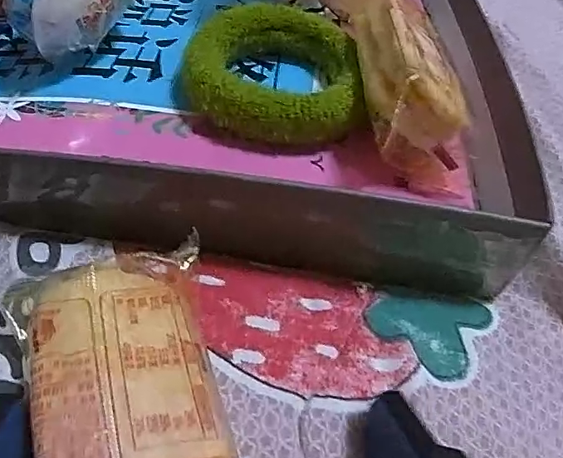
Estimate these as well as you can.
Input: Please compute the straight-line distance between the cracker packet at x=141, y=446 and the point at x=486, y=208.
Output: The estimated distance from the point at x=486, y=208 to the cracker packet at x=141, y=446 is 13.8 cm.
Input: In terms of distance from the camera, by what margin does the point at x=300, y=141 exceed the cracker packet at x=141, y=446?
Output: Behind the cracker packet at x=141, y=446, at a greater camera distance, sits the point at x=300, y=141, by 9.1 cm.
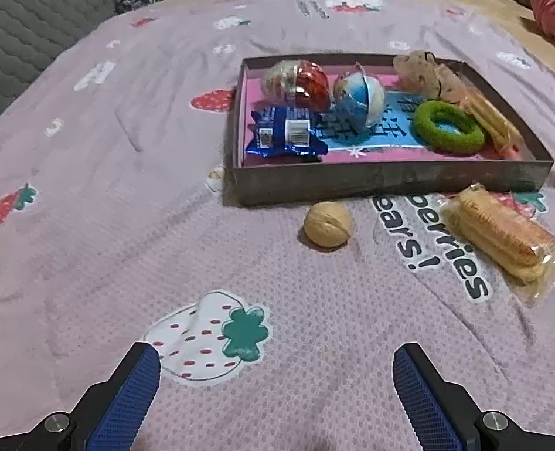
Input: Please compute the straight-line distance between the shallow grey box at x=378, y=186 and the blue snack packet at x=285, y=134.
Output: The estimated distance from the blue snack packet at x=285, y=134 to the shallow grey box at x=378, y=186 is 9.3 cm.
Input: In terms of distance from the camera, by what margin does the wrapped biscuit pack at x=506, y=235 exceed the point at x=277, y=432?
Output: Behind the point at x=277, y=432, at a greater camera distance, sits the wrapped biscuit pack at x=506, y=235, by 5.4 cm.
